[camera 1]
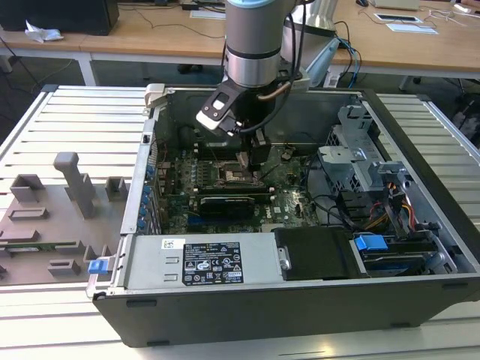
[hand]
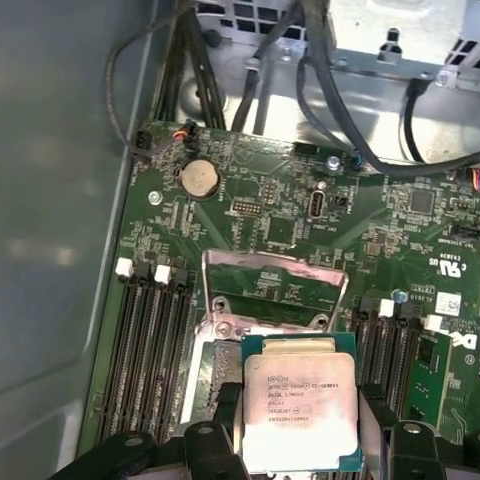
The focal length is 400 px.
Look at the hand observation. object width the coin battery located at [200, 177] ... 0.02 meters
